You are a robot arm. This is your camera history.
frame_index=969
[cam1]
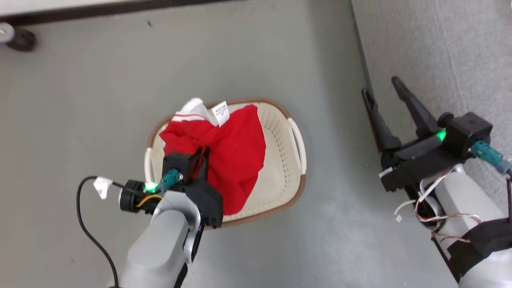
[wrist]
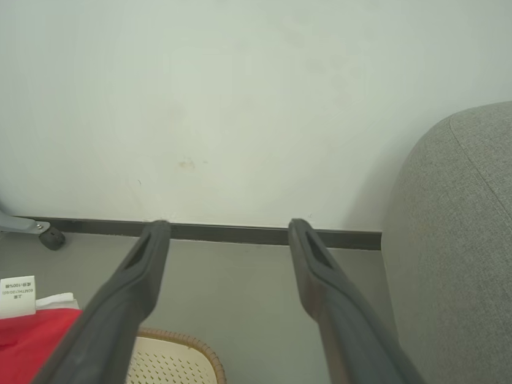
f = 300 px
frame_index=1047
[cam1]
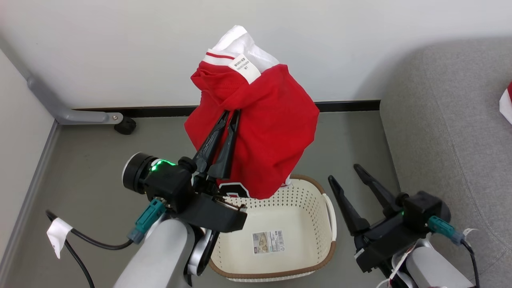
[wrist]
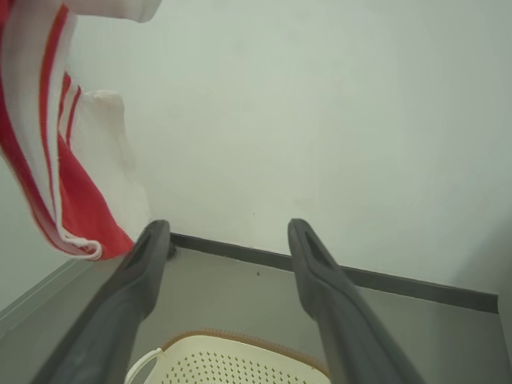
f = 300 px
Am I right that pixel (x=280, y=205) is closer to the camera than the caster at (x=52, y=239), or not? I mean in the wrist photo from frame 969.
yes
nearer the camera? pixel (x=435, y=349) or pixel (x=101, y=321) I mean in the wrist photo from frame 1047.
pixel (x=101, y=321)
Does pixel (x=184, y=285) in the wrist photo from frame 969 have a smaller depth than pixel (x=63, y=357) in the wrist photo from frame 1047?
no
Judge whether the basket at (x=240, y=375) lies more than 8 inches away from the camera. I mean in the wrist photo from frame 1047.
yes
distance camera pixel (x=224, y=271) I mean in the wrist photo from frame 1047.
approx. 32.1 inches
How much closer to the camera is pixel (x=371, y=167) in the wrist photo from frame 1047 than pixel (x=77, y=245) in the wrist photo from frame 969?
7.4 inches
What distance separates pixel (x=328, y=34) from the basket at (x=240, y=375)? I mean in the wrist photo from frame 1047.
approx. 22.6 inches
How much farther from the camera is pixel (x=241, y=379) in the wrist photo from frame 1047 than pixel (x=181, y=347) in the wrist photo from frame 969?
4.9 inches
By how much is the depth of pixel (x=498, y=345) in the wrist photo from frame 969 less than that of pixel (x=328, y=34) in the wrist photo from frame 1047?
12.6 inches
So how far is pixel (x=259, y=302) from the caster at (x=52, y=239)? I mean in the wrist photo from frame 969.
approx. 22.2 inches
